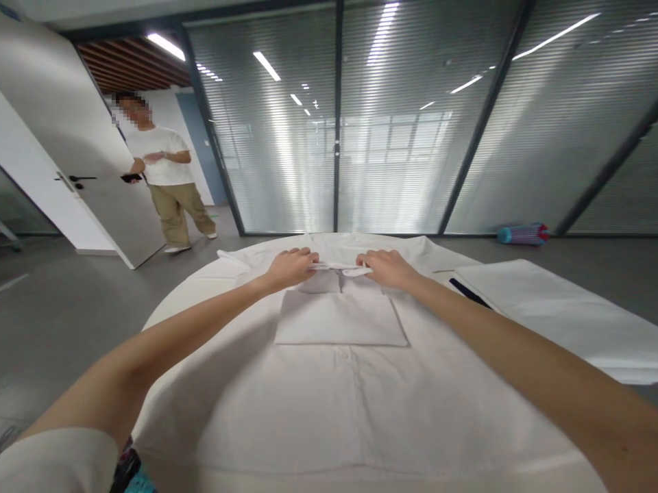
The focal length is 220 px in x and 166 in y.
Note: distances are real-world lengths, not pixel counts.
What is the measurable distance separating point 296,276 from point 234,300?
4.93 inches

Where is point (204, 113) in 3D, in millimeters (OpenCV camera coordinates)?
(-1010, -1430, 1660)

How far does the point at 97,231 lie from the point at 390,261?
2604mm

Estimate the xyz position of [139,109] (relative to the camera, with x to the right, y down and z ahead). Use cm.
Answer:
(-133.9, -127.9, 139.4)

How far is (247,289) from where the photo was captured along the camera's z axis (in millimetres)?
334

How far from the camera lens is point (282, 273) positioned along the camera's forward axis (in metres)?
0.383

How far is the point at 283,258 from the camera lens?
1.369ft

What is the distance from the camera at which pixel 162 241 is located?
8.240 ft

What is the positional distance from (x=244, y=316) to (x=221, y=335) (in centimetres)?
5.7

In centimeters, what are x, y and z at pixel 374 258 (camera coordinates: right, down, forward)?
(8.4, 3.0, 42.3)

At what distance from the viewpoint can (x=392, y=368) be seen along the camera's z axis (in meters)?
0.327

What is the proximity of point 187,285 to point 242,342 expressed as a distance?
0.271 metres

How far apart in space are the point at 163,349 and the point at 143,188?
11.002 ft

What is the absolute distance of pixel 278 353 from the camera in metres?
0.341

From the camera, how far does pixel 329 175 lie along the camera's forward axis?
4792mm

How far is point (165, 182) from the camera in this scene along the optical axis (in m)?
1.879

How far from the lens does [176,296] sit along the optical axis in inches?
18.53
